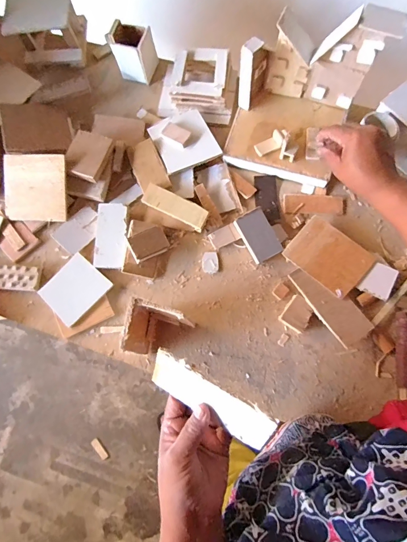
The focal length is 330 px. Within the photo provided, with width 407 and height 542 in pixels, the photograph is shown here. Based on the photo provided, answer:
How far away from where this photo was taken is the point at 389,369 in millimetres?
460

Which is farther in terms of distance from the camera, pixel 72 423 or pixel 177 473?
pixel 72 423

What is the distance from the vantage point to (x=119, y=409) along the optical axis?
121.4cm

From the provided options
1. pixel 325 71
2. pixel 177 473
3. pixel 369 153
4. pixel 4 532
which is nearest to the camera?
pixel 177 473

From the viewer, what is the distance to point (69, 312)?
490 mm

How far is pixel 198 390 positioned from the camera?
0.324 metres

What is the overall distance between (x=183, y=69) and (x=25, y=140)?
28.5 centimetres

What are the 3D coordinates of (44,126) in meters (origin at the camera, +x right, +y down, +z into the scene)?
(-0.265, -0.240, 0.548)

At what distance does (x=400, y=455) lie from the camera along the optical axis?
0.260m

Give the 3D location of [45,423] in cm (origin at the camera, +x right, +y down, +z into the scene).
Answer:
(-59.5, 57.3, 123.8)

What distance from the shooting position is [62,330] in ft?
1.585

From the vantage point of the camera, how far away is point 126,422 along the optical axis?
120.9 centimetres

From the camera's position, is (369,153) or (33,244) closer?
(369,153)

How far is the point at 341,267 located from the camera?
48.5 centimetres

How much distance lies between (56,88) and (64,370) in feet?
3.422

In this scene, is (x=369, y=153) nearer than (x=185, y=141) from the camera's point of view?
Yes

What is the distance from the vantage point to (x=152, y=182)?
1.736 ft

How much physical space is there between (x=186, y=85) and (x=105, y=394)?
1.096 meters

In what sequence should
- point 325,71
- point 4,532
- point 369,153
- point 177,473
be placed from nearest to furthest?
1. point 177,473
2. point 369,153
3. point 325,71
4. point 4,532

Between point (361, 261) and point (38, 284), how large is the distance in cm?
48.5

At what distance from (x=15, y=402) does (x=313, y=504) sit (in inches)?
51.06

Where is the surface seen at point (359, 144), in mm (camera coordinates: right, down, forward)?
(207, -168, 437)

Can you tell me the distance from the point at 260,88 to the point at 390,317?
0.427m
